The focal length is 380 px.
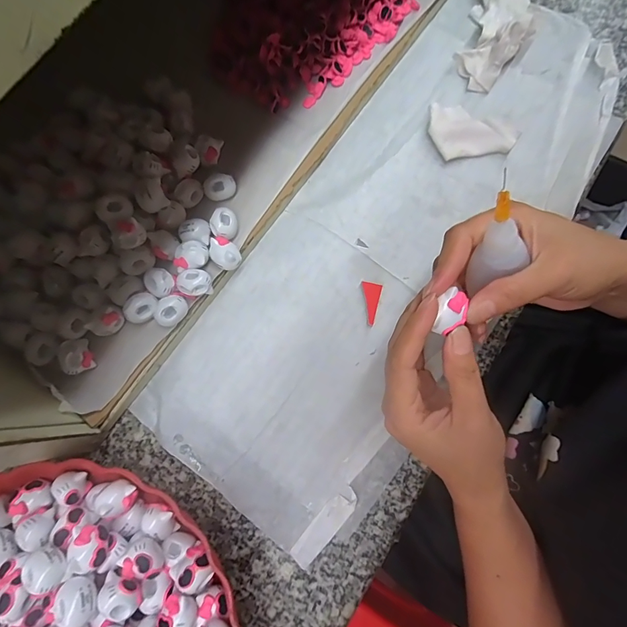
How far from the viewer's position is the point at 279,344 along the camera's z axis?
1.005 feet

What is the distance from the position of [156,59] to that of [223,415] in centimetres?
32.3

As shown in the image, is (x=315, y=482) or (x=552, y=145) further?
(x=552, y=145)

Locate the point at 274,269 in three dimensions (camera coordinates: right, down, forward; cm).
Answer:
(-3.3, -3.7, 32.1)

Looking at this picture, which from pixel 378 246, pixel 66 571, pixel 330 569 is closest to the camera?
pixel 66 571

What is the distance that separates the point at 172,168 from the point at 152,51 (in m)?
0.128

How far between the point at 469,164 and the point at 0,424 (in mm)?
384

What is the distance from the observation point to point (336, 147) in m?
0.343

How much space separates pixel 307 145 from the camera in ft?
1.091

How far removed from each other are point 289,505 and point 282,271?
0.590 ft

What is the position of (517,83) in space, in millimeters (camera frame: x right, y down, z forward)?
(187, -211, 352)

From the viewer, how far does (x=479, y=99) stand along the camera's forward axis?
34.6 centimetres

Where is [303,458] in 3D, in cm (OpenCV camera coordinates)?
(-0.7, 10.8, 28.7)

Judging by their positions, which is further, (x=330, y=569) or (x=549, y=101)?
(x=549, y=101)

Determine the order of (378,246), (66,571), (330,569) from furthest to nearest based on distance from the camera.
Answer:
(378,246) → (330,569) → (66,571)

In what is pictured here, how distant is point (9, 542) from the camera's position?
0.869 feet

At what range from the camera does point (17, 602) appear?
230 mm

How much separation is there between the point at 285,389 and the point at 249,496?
0.268 ft

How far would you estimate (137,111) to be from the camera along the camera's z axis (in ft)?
1.130

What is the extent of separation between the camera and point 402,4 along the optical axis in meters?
0.351

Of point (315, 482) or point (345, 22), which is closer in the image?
point (315, 482)

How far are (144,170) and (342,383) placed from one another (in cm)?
22.6

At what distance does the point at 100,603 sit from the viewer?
232mm
